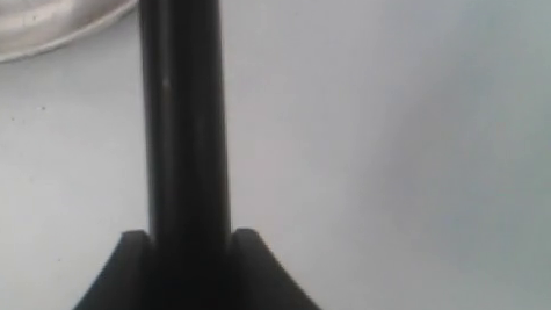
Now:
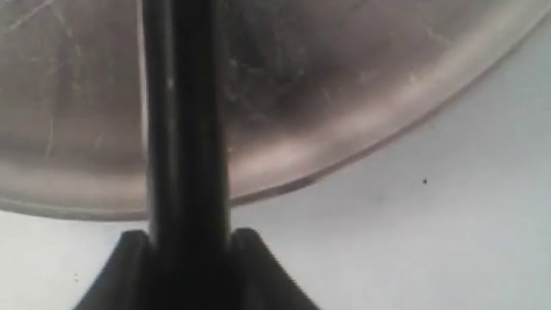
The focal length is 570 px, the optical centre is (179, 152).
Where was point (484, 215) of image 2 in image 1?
[239, 98]
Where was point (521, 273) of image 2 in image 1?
[274, 153]
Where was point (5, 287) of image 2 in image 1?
out of view
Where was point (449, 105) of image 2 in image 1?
out of view
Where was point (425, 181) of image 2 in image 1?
hidden
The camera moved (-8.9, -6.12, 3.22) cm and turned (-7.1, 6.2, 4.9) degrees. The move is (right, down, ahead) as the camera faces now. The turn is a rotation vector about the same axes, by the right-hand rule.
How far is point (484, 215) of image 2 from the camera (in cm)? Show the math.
Same point in image 1: (239, 98)
Lens distortion: small
Corrected for the turn = (239, 98) rotated by (7.1, -6.2, -4.9) degrees = (170, 24)
Disparity in x = 170 - 484 = -314 px
Pixels from centre = 170 - 179 = -9 px
Depth = (focal length · move right - pixels from centre · move ahead) / disparity = (570 · (-8.9) - (-9) · 3.22) / (-314) = (-5073 - (-28.98)) / (-314) = -5044.02 / (-314) = 16.1 cm
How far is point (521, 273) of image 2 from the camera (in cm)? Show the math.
Same point in image 1: (274, 153)
Lens distortion: small
Corrected for the turn = (274, 153) rotated by (7.1, -6.2, -4.9) degrees = (209, 77)
Disparity in x = 209 - 521 = -312 px
Pixels from centre = 209 - 179 = 30 px
Depth = (focal length · move right - pixels from centre · move ahead) / disparity = (570 · (-8.9) - 30 · 3.22) / (-312) = (-5073 - 96.6) / (-312) = -5169.6 / (-312) = 16.6 cm
